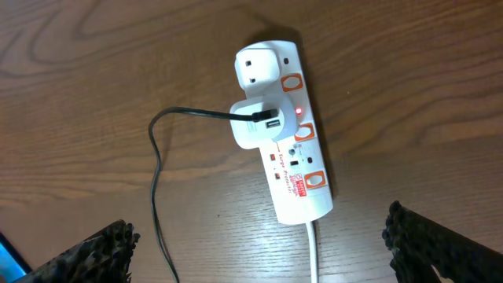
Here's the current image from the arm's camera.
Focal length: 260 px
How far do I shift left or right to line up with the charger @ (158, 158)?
Left 0.132m
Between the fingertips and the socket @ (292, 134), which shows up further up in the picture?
The socket @ (292, 134)
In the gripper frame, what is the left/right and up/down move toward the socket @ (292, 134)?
Right 0.043m, down 0.029m
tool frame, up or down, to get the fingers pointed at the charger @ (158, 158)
Down
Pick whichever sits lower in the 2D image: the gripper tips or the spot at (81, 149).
The gripper tips
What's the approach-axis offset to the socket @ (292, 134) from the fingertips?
0.164m
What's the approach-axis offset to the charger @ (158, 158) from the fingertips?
0.248m
